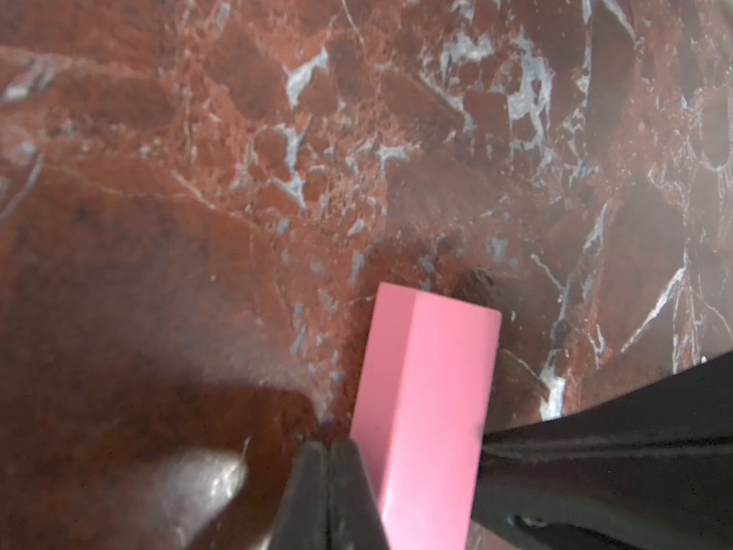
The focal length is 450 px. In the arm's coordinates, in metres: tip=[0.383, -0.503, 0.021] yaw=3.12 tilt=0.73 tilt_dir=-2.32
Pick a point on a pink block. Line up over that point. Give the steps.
Pink block: pixel (433, 337)
Going straight down, the gripper lands at: (316, 453)
Gap right in the picture ≈ 0.020 m
Gap up in the picture ≈ 0.024 m
Picture right, in the arm's axes = (cos(yaw), sin(yaw)) = (cos(3.12), sin(3.12)) = (-1.000, 0.022)
Picture up, in the arm's axes = (-sin(yaw), cos(yaw)) = (-0.022, -1.000)
Move = gap right × picture right + gap up × picture up = 0.020 × (-1.000, 0.022) + 0.024 × (-0.022, -1.000) = (-0.021, -0.024) m
Goal = tip + move = (0.383, -0.503) + (-0.021, -0.024) = (0.362, -0.527) m
Distance to move = √((-0.021)² + (-0.024)²) = 0.032 m
Already lined up (within 0.02 m)? 0.032 ≥ 0.02, so no
